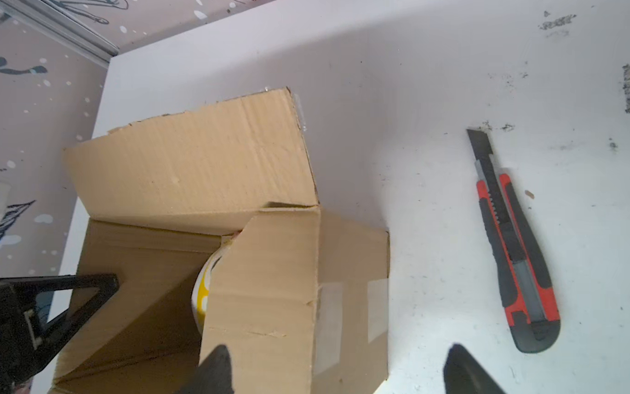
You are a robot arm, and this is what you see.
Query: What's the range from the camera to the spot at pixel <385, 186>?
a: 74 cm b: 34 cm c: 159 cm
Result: b
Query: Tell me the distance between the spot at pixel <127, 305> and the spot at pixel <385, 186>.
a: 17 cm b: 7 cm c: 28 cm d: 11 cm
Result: c
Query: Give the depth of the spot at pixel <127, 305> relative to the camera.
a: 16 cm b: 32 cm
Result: b
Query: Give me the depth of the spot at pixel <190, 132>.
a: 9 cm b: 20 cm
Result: b
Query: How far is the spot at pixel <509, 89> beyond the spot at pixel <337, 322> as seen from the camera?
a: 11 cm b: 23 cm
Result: a
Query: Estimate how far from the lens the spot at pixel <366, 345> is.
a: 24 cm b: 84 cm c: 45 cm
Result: a
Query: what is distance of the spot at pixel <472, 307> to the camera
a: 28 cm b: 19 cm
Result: a
